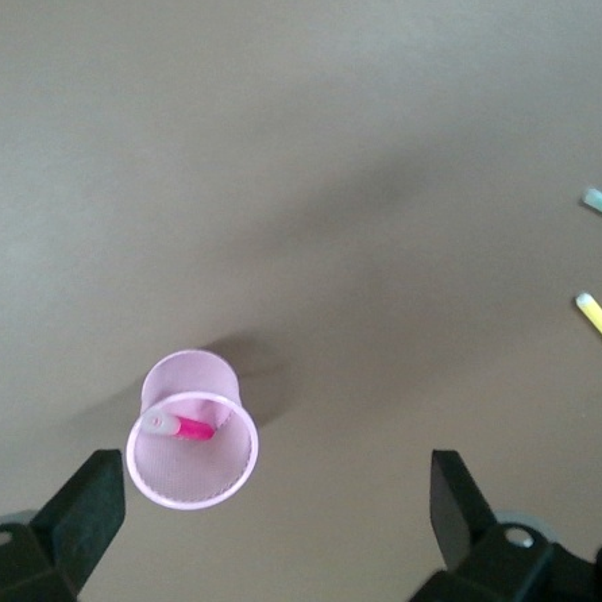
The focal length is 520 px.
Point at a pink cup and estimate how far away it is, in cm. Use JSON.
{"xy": [186, 474], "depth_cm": 40.5}
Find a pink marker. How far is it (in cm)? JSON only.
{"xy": [159, 423], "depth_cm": 34.8}
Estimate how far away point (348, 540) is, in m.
0.526
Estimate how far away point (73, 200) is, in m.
0.402
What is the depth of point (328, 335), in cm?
47.6
